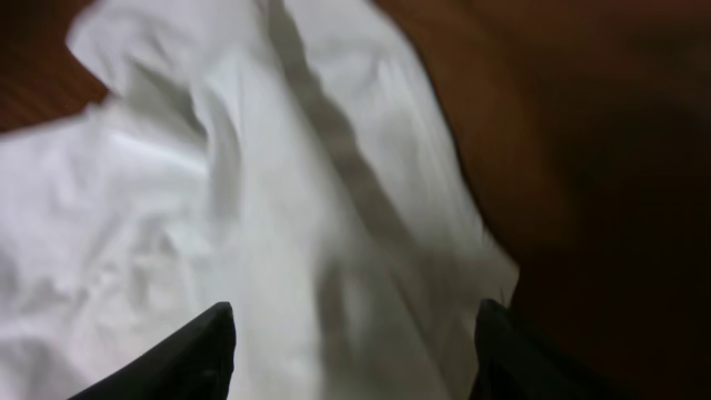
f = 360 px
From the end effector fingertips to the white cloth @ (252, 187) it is 4.7 in.
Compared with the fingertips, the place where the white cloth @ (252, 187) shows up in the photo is higher.
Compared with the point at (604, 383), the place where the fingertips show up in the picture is higher.
